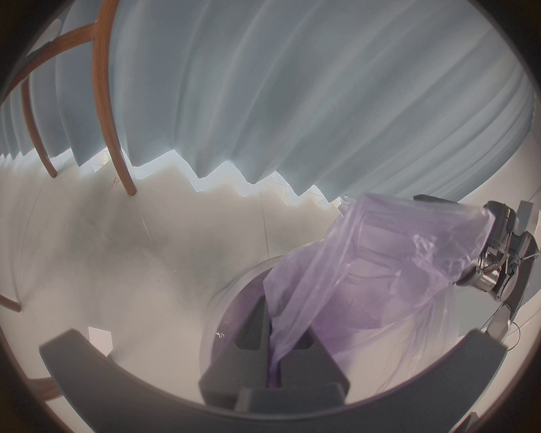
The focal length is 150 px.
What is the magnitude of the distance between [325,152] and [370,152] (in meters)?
0.209

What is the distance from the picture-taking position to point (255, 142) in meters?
0.390

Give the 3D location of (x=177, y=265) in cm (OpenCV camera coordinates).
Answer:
(-22.2, 11.7, 30.3)

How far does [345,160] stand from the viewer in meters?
0.523

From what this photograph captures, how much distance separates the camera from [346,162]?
1.727ft

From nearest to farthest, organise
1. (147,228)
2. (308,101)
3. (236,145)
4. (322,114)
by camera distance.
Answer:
(308,101), (147,228), (322,114), (236,145)

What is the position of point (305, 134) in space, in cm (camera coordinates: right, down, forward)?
(11.1, -25.9, 41.6)

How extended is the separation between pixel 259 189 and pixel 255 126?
0.231 meters

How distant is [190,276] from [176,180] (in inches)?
11.29

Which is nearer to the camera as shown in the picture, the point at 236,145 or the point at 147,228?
the point at 147,228

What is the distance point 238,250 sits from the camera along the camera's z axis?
39.8 cm

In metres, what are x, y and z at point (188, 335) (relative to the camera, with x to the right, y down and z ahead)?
(-0.182, 0.263, 0.241)

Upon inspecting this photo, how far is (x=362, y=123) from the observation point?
0.321 metres

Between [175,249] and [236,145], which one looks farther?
[236,145]

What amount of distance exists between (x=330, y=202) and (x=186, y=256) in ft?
2.084

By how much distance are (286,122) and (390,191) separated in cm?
72.6

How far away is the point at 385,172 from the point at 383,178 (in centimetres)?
3.4

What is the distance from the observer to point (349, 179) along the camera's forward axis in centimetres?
56.3

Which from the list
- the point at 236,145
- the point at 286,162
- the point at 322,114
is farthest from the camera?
the point at 286,162

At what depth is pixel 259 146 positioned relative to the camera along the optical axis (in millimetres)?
389

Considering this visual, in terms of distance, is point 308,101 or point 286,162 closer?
point 308,101

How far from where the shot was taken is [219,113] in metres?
0.254

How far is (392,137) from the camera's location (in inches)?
15.19
